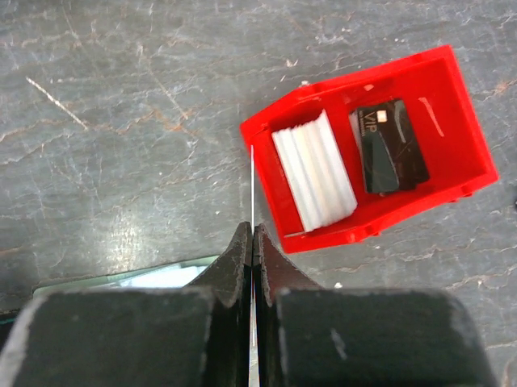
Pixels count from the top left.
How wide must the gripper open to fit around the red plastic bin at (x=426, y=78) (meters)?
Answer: It's about 0.118 m across.
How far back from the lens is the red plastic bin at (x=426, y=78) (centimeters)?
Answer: The red plastic bin at (x=426, y=78) sits about 27.5 cm away.
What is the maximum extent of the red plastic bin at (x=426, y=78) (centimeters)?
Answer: Best guess, 18.2 cm.
